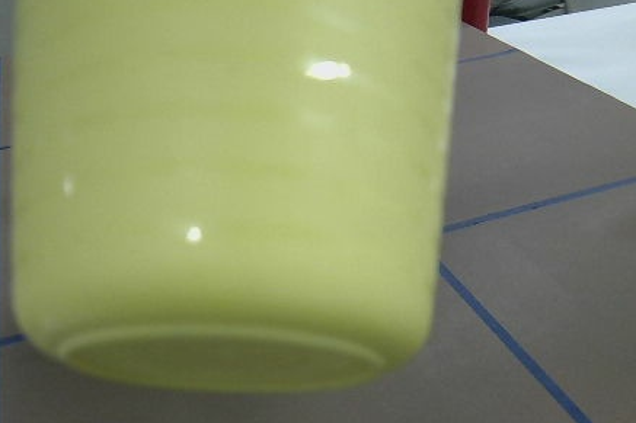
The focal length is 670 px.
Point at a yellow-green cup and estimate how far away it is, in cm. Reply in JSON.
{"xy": [233, 76], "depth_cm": 9.8}
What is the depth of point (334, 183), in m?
0.101
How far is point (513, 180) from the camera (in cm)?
74.3
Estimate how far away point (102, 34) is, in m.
0.102
